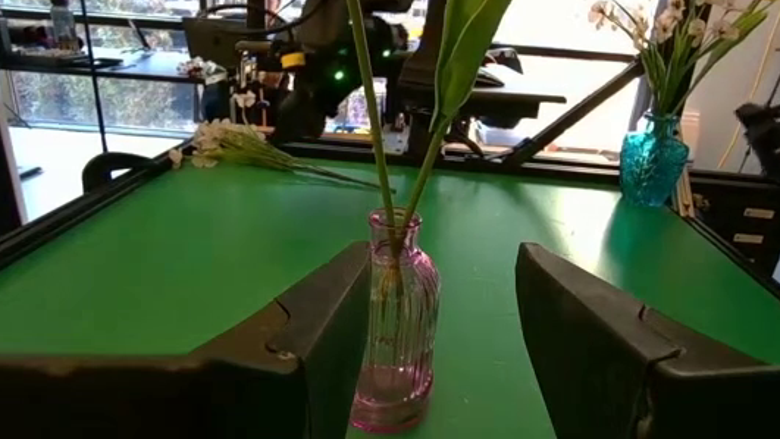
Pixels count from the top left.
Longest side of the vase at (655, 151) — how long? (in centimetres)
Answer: Estimated 13.1 cm.
